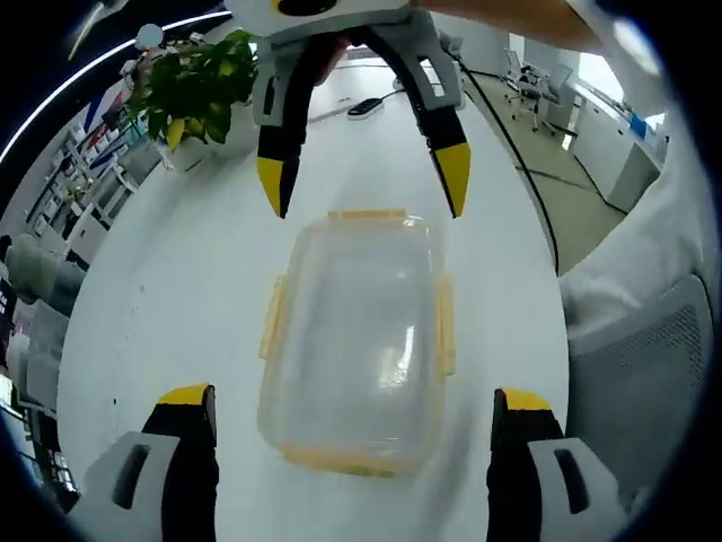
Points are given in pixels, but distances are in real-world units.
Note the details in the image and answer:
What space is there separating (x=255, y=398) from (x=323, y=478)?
0.098 meters

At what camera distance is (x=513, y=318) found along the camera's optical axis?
0.628 feet

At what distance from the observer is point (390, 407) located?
17.5 cm

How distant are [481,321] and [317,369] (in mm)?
155

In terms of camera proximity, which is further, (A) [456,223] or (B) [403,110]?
(B) [403,110]

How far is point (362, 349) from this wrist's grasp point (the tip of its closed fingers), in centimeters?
8.0

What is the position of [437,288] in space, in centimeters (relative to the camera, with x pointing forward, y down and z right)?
(22.0, 0.9, 7.5)

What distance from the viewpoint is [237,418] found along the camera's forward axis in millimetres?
183

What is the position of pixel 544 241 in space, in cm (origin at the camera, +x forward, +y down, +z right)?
(22.5, -4.6, 22.8)

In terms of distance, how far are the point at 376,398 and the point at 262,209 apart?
0.957 ft

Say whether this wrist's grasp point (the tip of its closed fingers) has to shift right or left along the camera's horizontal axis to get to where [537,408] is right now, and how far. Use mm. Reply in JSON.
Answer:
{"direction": "right", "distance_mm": 74}

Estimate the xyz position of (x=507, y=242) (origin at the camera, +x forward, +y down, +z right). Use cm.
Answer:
(23.3, -4.2, 16.9)

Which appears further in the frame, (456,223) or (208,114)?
(208,114)

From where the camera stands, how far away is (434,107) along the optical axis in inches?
3.75

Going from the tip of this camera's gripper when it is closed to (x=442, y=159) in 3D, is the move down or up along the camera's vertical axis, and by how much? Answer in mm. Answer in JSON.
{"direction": "up", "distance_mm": 114}

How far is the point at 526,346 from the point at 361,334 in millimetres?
158

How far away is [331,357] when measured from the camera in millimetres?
204

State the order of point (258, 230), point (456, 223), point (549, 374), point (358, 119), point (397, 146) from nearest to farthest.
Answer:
1. point (549, 374)
2. point (456, 223)
3. point (258, 230)
4. point (397, 146)
5. point (358, 119)

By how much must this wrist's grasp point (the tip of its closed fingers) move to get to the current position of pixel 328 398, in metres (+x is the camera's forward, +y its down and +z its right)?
(0.062, 0.051, -0.023)

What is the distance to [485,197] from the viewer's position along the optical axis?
270 millimetres

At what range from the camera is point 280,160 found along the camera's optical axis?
0.132 meters

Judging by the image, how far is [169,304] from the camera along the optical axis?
268 mm

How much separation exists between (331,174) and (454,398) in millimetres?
329

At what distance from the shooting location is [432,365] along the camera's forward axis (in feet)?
0.613

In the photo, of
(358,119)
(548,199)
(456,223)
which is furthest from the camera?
(548,199)

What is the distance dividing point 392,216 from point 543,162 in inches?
74.13
